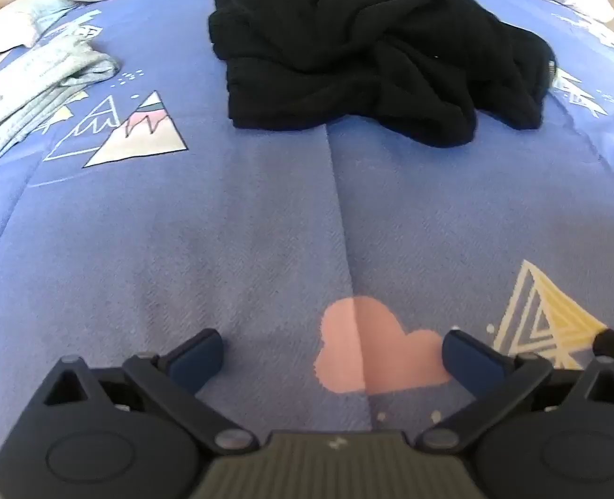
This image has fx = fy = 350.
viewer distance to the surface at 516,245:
18.8 cm
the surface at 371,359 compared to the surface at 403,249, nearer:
the surface at 371,359
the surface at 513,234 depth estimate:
19.3 cm
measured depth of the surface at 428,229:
20.1 cm
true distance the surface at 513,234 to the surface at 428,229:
5.7 cm
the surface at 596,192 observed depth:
20.5 cm
